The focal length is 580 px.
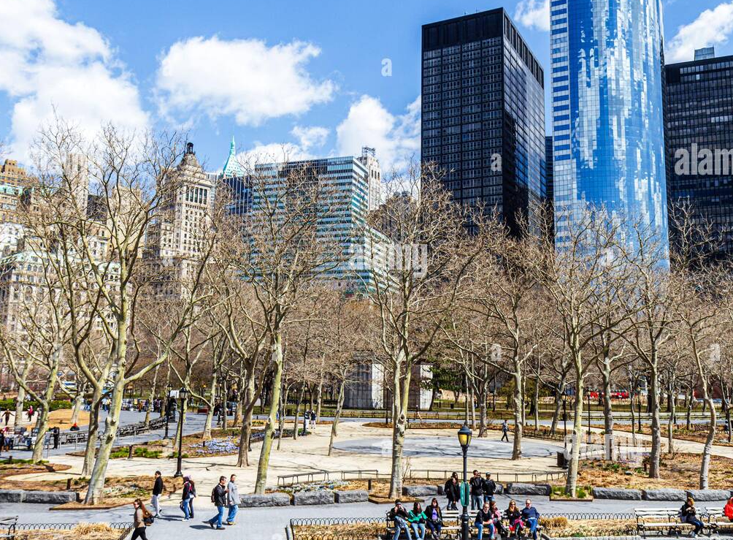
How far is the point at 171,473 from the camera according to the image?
86.6 ft

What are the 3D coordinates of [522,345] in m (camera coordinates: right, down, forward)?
(11.40, 5.55, 41.73)

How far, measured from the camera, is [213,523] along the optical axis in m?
16.7

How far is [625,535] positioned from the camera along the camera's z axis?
50.4ft

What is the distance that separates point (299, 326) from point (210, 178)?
23.7 m

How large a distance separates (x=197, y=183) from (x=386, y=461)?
17879 mm

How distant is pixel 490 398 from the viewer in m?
77.9

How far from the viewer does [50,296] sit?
26.7 metres

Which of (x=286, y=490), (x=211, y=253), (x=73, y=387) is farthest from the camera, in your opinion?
(x=73, y=387)

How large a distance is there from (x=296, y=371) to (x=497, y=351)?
15.9 metres

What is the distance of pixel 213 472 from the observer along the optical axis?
89.1 feet

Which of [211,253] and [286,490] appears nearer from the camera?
[286,490]

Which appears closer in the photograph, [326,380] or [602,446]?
[602,446]

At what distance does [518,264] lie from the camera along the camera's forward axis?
1306 inches

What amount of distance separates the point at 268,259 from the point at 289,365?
23743 millimetres

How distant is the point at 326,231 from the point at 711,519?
806 inches

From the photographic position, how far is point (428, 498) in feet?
70.7

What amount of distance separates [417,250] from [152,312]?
28.2 metres

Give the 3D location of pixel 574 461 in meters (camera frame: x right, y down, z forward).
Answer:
(7.94, 7.31, 21.58)

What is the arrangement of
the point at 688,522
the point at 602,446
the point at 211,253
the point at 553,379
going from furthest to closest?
the point at 553,379, the point at 602,446, the point at 211,253, the point at 688,522

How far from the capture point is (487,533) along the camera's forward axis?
15.7 metres

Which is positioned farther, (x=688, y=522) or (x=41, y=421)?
(x=41, y=421)

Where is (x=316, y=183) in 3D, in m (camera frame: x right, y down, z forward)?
(-2.11, -3.68, 24.88)
